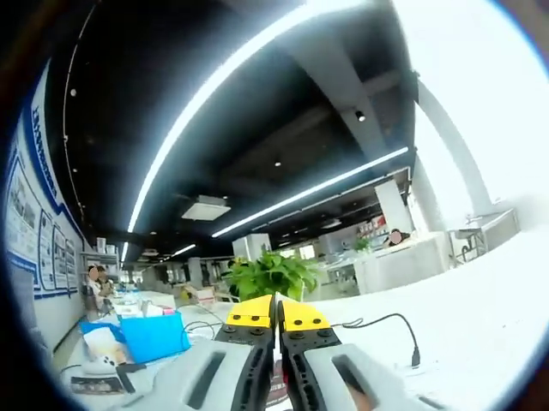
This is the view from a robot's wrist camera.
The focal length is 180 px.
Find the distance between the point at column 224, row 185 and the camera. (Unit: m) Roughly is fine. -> 3.41 metres
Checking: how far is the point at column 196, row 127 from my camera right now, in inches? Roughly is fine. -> 80 inches
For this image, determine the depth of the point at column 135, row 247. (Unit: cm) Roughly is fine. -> 455 centimetres
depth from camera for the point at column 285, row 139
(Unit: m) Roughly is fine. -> 2.66 metres
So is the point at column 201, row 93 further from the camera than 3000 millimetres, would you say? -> no
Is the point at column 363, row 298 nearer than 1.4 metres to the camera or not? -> yes
